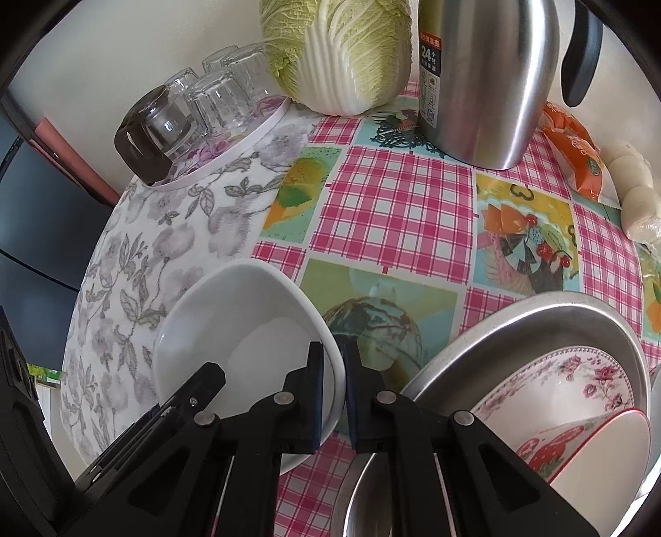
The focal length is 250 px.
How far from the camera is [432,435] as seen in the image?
6.3 cm

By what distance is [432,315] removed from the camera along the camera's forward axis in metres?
0.160

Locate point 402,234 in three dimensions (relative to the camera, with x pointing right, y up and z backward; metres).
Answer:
(0.055, 0.037, -0.182)

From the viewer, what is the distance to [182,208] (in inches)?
9.80

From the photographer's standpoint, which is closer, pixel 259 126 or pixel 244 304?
pixel 244 304

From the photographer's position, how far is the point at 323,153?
0.752ft

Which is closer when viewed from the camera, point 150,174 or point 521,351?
point 521,351

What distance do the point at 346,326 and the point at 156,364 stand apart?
12.8cm

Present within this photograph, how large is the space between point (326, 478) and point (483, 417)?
0.111 meters

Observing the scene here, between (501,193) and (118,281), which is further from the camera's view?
(118,281)

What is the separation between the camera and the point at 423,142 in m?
0.216

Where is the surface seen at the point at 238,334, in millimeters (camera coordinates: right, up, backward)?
(-64, -36, -170)

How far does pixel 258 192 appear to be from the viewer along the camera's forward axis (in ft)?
0.748

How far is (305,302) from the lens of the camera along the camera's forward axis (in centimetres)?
11.6

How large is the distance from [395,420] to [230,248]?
0.195 metres

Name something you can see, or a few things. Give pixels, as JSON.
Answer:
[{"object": "orange plastic packet", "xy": [573, 156]}]

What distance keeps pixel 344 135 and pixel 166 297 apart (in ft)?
0.806

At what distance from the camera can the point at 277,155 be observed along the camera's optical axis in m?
0.243
